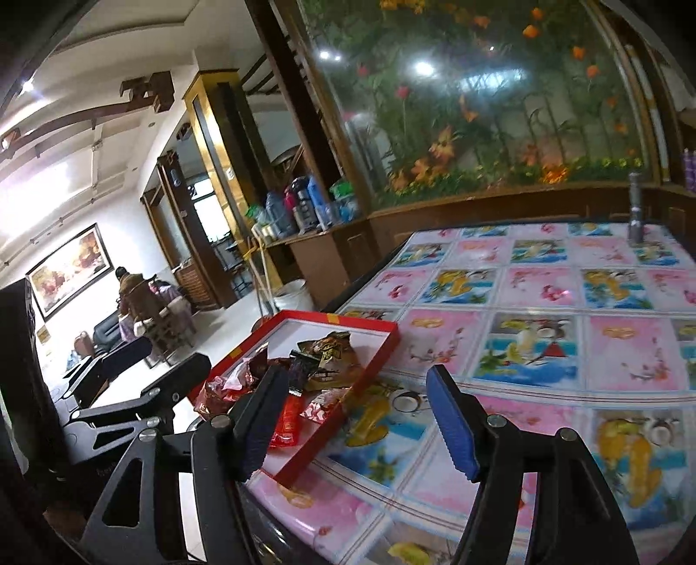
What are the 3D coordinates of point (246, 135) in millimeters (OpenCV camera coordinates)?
(-974, -1469, 1941)

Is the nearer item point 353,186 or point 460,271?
point 460,271

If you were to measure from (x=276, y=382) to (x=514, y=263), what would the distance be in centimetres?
50.4

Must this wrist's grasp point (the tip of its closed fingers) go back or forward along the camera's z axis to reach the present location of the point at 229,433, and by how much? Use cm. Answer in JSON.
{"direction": "back", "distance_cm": 5.7}

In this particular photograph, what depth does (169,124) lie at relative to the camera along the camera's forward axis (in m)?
2.169

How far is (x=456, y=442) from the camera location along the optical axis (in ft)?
0.260

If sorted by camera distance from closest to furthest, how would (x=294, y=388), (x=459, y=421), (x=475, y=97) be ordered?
(x=459, y=421), (x=294, y=388), (x=475, y=97)

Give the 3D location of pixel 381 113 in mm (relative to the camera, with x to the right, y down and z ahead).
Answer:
(152, -1059, 1254)

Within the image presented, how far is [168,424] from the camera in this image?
9.0 cm

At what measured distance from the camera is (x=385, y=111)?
1235mm

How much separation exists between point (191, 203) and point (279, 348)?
3.844m

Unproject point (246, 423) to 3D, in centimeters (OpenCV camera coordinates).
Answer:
(-3.6, 4.2, 7.8)

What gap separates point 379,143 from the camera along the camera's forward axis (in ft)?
4.516

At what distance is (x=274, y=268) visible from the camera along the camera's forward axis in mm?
2202

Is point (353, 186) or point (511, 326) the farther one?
point (353, 186)

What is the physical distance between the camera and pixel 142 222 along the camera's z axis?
367.4cm

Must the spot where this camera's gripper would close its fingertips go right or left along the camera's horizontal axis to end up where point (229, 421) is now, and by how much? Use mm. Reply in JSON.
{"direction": "left", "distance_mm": 43}

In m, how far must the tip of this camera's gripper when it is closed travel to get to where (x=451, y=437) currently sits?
0.058

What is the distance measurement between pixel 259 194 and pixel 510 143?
1.950 meters

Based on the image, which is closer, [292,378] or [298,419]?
[298,419]

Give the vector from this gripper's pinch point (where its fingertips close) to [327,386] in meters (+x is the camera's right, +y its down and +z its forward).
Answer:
(-0.035, 0.073, 0.194)

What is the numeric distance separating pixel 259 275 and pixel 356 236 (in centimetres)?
104.8

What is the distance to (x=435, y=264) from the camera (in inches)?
22.53

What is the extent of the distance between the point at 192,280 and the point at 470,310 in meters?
4.306

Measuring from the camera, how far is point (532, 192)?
1023 millimetres

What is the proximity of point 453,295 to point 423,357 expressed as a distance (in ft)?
0.510

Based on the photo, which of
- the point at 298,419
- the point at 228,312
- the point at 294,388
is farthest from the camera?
the point at 228,312
